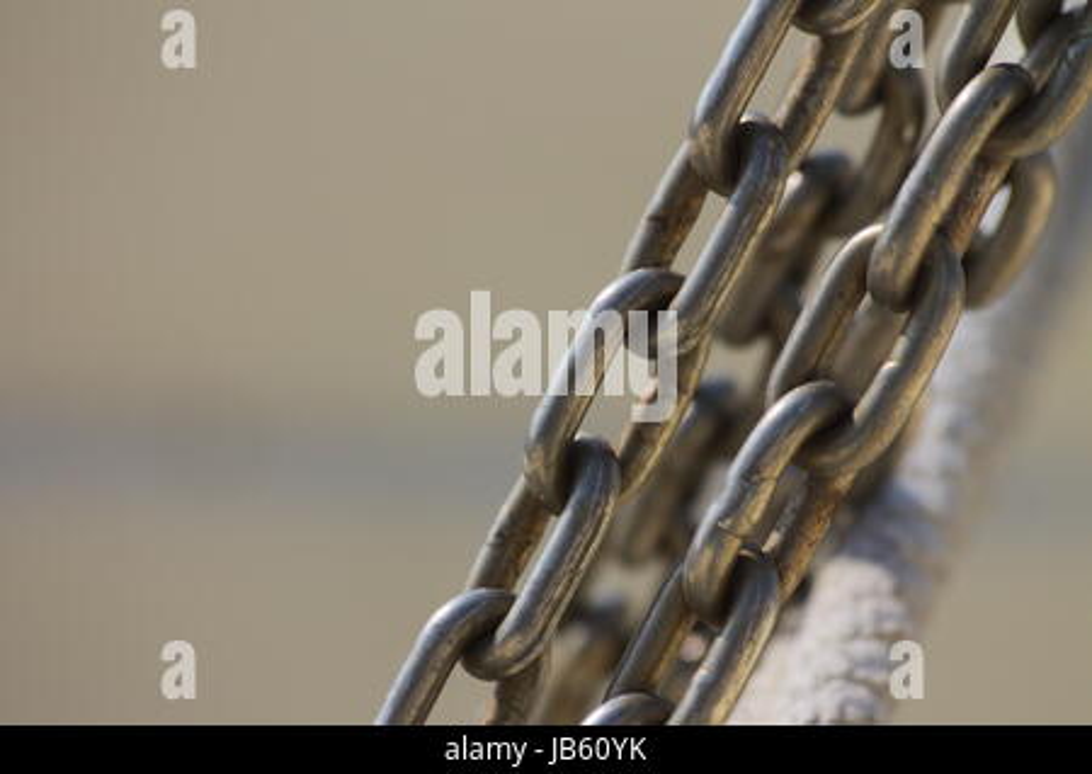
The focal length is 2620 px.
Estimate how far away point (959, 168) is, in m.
0.38
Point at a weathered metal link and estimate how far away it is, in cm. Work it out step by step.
Pixel: (940, 180)
Opposite edges: (874, 297), (1005, 66)
Span in pixels = sqrt((1005 - 874)^2 + (297 - 66)^2) = 266 px
True span: about 3.8 cm
Depth = focal length * true span / span in pixels = 2620 * 3.8 / 266 = 37.4 cm
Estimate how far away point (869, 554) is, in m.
0.47
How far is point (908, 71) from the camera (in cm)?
42.4
